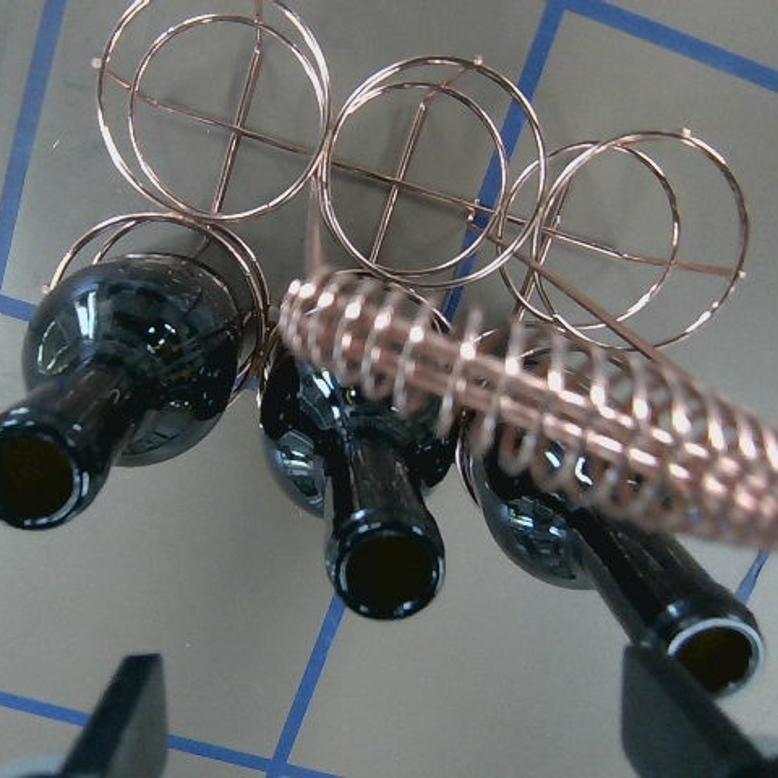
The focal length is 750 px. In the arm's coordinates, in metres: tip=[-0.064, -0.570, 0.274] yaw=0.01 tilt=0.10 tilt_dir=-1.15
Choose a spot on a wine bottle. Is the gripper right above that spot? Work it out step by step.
Wine bottle: at (132, 341)
Going straight down, the gripper lands at: (376, 603)
Error right in the image ≈ -0.067 m
Error up in the image ≈ 0.062 m
Image right, in the arm's axes = (cos(yaw), sin(yaw)) = (cos(0.01), sin(0.01)) = (1.000, 0.010)
Image up, in the arm's axes = (-sin(yaw), cos(yaw)) = (-0.010, 1.000)
Move = error right * image right + error up * image up = -0.067 * (1.000, 0.010) + 0.062 * (-0.010, 1.000) = (-0.068, 0.061) m
Target = tip + move = (-0.064, -0.570) + (-0.068, 0.061) = (-0.132, -0.509) m
Distance to move = sqrt((-0.068)^2 + 0.061^2) = 0.091 m
Lined up (within 0.02 m)? 0.091 >= 0.02, so no
